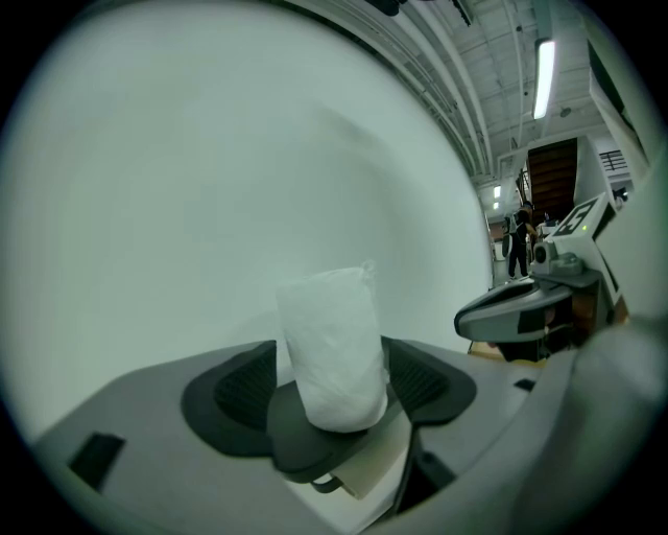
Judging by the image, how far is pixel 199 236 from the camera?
0.107 m

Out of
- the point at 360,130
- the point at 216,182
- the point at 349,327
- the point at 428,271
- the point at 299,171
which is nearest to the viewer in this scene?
the point at 349,327

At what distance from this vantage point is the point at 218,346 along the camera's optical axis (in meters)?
0.106

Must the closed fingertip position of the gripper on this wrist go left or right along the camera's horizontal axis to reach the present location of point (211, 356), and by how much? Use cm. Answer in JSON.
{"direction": "left", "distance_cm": 5.7}

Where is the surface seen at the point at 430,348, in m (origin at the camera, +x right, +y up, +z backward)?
(0.046, -0.040, -0.064)

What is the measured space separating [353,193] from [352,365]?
0.215m

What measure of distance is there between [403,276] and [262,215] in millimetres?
244

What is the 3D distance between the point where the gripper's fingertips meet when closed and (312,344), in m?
0.038

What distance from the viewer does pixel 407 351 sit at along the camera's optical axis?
6.6cm

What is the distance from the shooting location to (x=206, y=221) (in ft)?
0.361

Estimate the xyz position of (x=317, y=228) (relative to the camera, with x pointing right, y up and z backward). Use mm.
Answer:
(-20, 43, -177)

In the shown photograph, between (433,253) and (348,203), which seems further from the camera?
(433,253)

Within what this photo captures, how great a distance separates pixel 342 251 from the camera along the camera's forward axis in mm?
194

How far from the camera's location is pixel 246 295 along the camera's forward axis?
0.126 meters

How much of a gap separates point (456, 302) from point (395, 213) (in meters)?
0.461

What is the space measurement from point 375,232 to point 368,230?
0.015 meters

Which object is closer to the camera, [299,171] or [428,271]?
[299,171]

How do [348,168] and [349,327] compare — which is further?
[348,168]

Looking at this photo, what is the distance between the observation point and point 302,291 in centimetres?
8.4

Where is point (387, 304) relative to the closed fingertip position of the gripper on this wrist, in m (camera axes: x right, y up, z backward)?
(0.074, -0.007, -0.126)

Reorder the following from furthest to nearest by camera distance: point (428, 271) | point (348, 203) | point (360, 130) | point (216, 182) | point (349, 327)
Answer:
point (428, 271), point (360, 130), point (348, 203), point (216, 182), point (349, 327)

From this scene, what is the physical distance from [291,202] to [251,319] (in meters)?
0.125

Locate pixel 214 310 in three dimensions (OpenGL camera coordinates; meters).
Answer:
(-0.099, -0.037, -0.109)

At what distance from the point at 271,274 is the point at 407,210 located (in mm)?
310

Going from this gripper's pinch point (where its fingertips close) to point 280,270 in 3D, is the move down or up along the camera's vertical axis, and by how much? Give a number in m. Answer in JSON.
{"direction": "up", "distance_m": 0.050}

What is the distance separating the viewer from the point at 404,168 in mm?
351

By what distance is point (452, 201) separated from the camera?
657 mm
